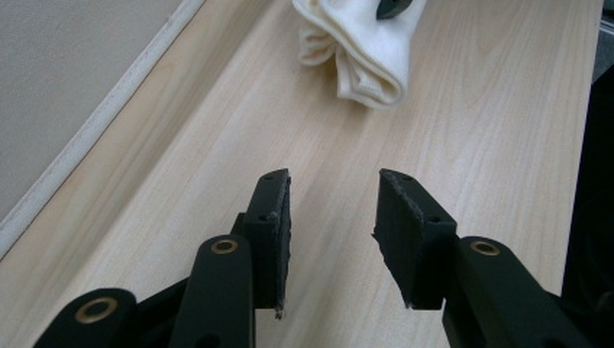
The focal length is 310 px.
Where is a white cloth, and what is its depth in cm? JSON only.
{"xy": [367, 42], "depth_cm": 13.8}
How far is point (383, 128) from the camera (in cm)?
17.6
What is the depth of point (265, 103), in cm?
17.8
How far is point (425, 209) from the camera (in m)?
0.078
